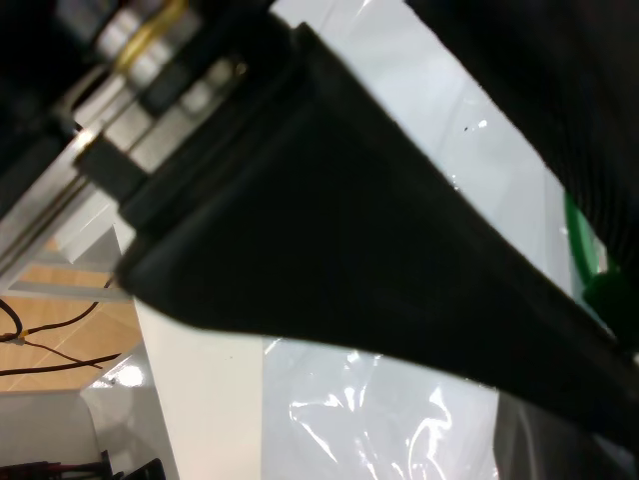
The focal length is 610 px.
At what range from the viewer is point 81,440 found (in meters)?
0.768

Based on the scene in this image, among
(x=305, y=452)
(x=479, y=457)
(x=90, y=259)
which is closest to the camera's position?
(x=479, y=457)

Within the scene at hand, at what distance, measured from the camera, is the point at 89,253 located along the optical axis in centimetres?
98.8

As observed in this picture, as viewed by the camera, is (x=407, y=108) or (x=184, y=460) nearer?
(x=407, y=108)

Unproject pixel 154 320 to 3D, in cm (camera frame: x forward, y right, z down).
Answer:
(34.7, -9.1, 4.3)

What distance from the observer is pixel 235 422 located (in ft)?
0.987

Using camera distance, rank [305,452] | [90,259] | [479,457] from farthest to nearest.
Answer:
1. [90,259]
2. [305,452]
3. [479,457]

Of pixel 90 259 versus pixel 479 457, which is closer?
pixel 479 457

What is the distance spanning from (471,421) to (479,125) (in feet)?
0.369

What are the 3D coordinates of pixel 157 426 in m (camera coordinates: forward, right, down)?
(0.729, -0.187, 0.216)

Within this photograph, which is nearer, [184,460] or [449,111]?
[449,111]

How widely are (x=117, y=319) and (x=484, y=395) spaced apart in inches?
56.09

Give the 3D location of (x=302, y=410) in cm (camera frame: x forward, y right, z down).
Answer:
(27.6, -0.6, 7.5)

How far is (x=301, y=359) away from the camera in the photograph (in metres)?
0.280

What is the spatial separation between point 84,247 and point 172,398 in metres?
0.708

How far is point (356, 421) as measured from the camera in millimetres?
257

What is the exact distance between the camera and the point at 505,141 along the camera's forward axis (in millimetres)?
230

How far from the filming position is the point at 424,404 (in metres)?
0.239

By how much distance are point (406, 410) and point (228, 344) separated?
106 mm

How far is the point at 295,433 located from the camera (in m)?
0.277

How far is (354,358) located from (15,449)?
0.604 metres

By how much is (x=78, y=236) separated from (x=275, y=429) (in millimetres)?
798

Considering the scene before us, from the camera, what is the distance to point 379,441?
24.9 centimetres
